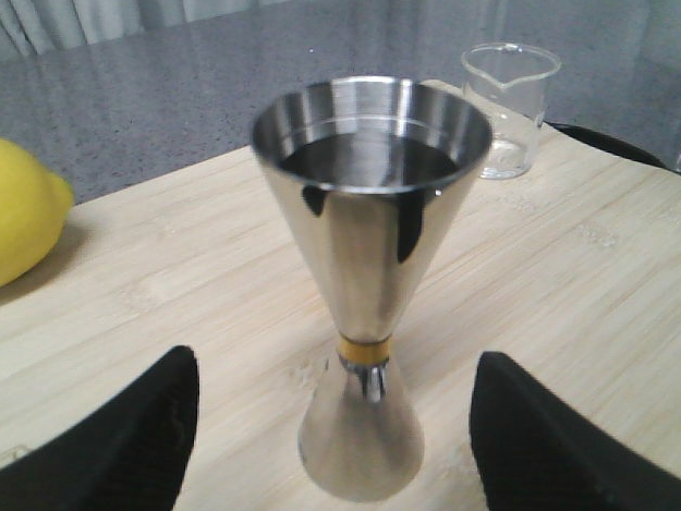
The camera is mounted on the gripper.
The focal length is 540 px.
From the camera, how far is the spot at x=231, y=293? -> I'd estimate 0.232 metres.
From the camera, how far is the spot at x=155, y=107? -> I'd estimate 0.424 metres.
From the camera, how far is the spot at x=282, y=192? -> I'd estimate 0.104 metres.
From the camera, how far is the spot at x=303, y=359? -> I'd estimate 0.204 metres.
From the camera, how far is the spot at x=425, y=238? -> I'd estimate 0.106 metres.
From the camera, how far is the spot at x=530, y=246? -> I'd estimate 0.256 metres.
